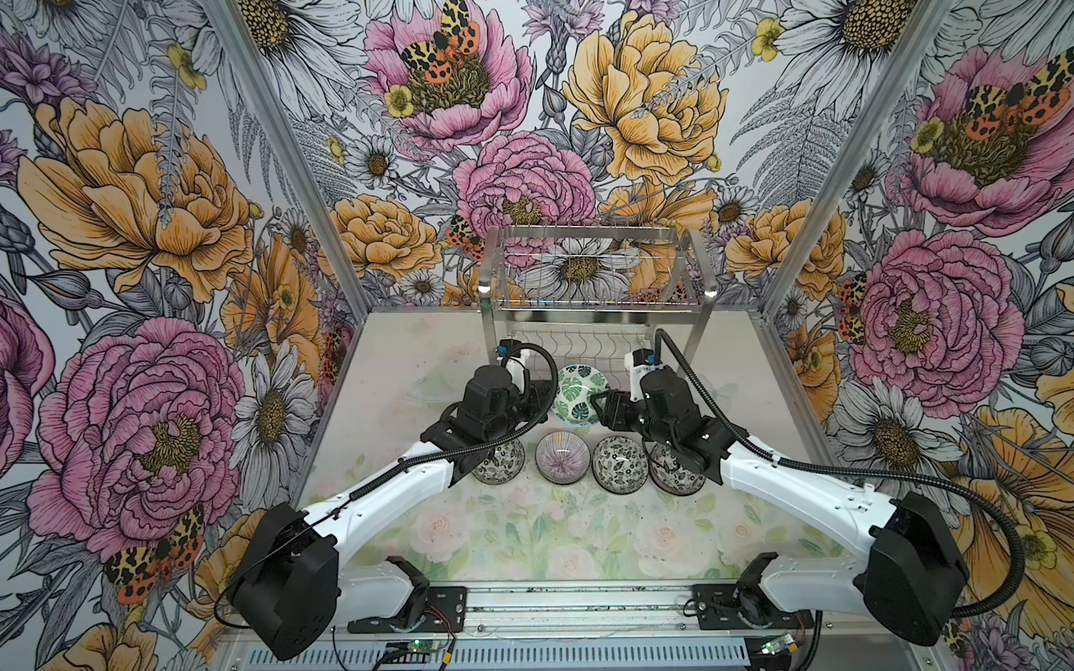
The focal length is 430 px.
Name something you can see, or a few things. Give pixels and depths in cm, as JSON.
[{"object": "purple striped bowl", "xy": [562, 457], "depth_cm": 91.3}]
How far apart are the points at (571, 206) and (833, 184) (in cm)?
59.5
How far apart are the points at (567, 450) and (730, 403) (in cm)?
43.4
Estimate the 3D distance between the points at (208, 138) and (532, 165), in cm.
58.1
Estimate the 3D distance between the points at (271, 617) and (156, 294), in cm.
48.4
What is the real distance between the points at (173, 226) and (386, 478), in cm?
51.1
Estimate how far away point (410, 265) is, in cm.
114.5
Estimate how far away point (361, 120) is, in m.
0.864
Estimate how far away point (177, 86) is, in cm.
63.7
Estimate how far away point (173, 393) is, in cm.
63.2
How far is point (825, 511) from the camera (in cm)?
46.9
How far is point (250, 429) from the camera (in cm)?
79.7
